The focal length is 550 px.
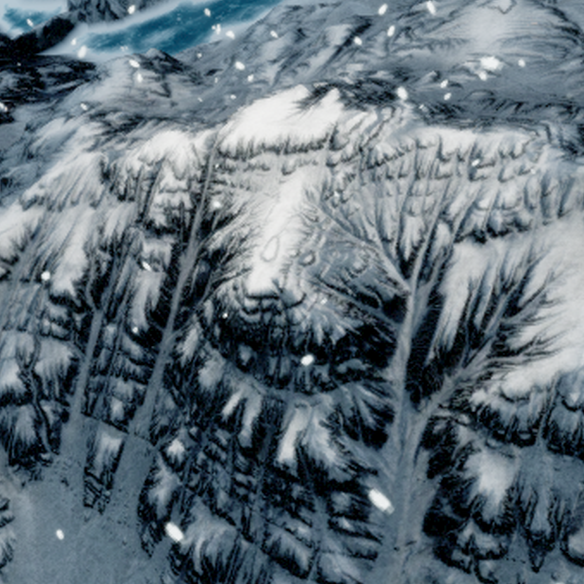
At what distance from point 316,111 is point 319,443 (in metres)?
2.11

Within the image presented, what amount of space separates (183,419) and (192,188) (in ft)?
5.27

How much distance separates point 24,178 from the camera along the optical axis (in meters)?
5.30

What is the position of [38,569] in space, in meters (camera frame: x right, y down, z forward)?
(-1.90, 2.08, 3.78)

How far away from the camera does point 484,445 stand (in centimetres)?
259

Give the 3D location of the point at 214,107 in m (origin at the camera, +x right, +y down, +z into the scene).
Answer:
(-0.80, -1.81, 5.80)

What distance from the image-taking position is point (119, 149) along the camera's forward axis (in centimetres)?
475

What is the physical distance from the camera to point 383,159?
343cm

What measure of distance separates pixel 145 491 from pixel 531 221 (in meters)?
2.84

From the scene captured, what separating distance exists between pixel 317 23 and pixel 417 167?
4571 mm

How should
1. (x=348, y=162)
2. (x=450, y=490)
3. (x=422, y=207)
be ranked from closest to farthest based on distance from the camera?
(x=450, y=490) → (x=422, y=207) → (x=348, y=162)

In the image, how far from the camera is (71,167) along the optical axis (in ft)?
15.8

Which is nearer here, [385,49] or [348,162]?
[348,162]

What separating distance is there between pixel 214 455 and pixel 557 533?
1.84m

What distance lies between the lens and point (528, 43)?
4.76 metres

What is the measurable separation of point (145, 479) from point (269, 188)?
211 centimetres

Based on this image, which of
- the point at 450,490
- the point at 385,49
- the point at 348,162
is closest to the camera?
the point at 450,490

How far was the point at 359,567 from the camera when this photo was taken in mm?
2766

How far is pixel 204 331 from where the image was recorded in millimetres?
3463

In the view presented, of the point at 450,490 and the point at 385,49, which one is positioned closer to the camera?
the point at 450,490

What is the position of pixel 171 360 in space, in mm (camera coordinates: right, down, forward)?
(-831, 483, 3685)

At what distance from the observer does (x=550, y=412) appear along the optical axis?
98.1 inches

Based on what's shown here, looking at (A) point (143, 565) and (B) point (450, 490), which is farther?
(A) point (143, 565)
